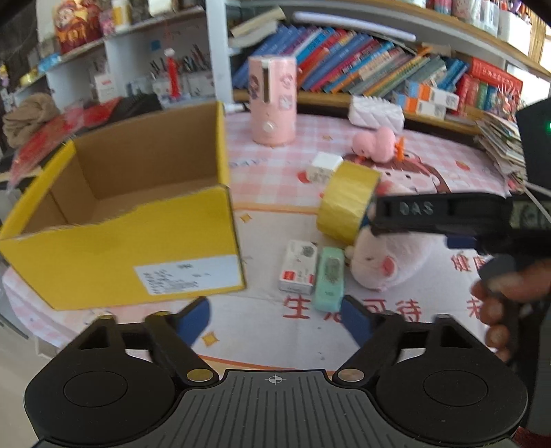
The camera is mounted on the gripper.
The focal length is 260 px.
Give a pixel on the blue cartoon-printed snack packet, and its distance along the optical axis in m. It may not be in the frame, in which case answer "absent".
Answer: absent
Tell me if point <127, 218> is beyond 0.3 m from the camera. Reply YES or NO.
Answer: NO
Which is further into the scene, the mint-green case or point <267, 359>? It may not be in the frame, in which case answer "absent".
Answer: the mint-green case
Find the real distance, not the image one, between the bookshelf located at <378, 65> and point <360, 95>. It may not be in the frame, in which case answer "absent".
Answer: ~0.102 m
